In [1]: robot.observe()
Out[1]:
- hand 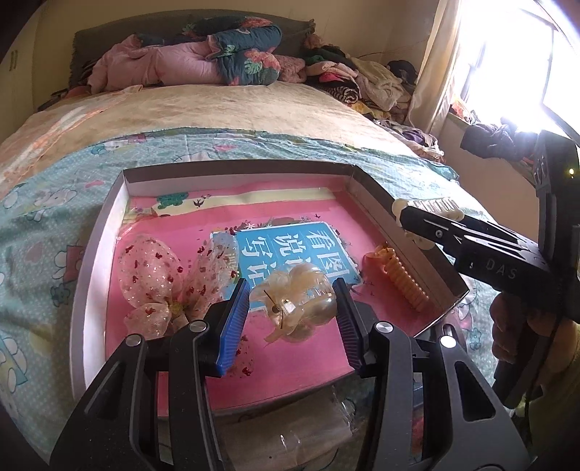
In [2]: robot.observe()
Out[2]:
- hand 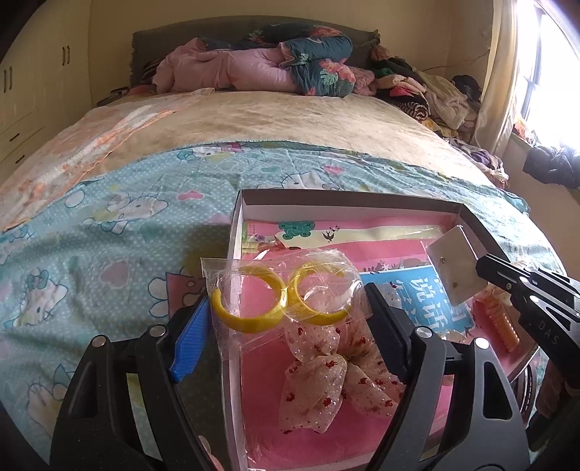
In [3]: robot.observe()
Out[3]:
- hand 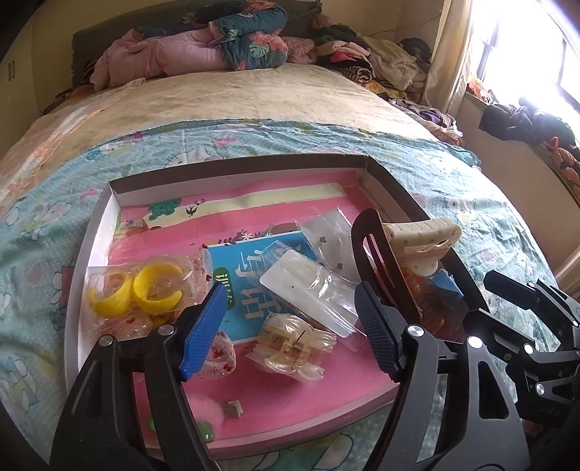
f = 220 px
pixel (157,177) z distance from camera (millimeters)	191
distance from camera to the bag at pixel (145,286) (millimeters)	111
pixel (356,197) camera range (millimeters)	250
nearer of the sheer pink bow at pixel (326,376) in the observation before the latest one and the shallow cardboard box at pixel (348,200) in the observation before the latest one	sheer pink bow
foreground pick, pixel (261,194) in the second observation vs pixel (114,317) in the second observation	pixel (114,317) in the second observation
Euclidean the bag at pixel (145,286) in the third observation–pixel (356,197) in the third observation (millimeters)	227
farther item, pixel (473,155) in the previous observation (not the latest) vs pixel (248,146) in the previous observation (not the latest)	pixel (473,155) in the previous observation (not the latest)
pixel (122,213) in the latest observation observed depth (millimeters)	187
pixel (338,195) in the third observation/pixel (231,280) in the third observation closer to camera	pixel (231,280) in the third observation
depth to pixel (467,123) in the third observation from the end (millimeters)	1202
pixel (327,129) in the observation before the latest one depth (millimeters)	491
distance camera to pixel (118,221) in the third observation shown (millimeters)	179
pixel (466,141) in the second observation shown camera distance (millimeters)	1234
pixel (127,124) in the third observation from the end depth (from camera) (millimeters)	359
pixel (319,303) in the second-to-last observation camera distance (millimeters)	105
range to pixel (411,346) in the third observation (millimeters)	65
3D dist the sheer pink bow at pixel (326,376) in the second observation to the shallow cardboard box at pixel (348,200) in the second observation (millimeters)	176
